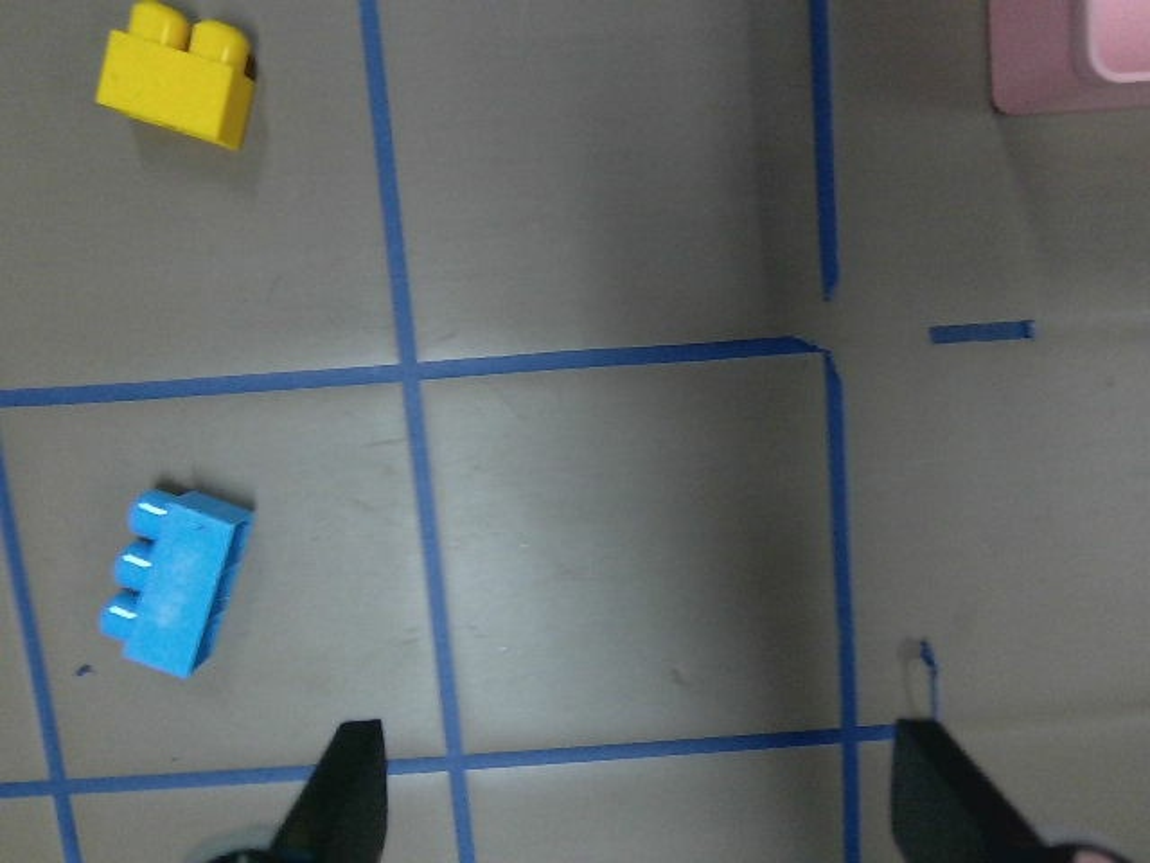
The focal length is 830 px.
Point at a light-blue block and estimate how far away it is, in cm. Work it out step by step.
Location: (176, 570)
Edges: (143, 663), (199, 492)
Size in the image = sqrt((199 - 143)^2 + (663 - 492)^2) = 180 px
Physical size ≈ 9.9 cm
Distance from the camera = focal length * physical size / size in the image = 830 * 9.9 / 180 = 45.6 cm
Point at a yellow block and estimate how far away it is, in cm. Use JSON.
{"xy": [182, 85], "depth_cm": 41.8}
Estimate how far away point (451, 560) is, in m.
0.483
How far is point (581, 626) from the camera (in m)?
0.491
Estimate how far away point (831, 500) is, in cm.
48.3
